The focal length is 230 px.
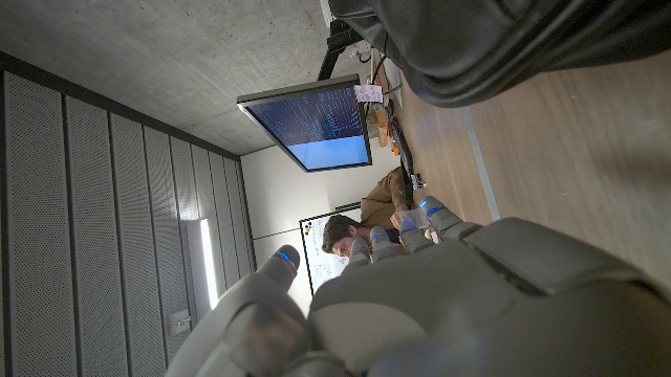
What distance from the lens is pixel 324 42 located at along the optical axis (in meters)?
1.336

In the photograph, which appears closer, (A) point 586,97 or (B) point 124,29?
(A) point 586,97

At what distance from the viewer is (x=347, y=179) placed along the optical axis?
7.714ft

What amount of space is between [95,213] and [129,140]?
50.4cm

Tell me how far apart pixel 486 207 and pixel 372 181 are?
2.067 meters

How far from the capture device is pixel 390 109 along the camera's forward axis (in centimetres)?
115.0

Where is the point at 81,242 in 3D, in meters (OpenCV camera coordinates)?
(-1.302, 0.198, 1.185)

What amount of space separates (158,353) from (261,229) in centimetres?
124.4

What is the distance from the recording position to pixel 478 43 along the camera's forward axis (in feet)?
0.243

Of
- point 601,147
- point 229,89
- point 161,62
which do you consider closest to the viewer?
point 601,147

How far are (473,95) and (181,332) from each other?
202.7 centimetres

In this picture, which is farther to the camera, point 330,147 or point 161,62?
point 161,62

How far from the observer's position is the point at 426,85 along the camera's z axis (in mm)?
125

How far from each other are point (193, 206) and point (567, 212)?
7.279ft

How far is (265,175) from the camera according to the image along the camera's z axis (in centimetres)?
252.7

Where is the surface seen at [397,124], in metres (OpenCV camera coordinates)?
(0.273, -0.312, 1.034)

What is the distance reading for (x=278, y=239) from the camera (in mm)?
2450

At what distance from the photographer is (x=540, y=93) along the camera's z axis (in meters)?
0.142

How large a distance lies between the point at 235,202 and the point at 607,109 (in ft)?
8.623

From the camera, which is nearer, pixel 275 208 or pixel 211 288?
pixel 211 288

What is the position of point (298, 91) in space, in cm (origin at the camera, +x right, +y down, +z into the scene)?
(-10.9, -28.4, 66.0)

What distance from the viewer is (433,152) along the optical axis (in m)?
0.420

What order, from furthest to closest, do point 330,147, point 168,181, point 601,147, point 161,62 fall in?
point 168,181, point 161,62, point 330,147, point 601,147
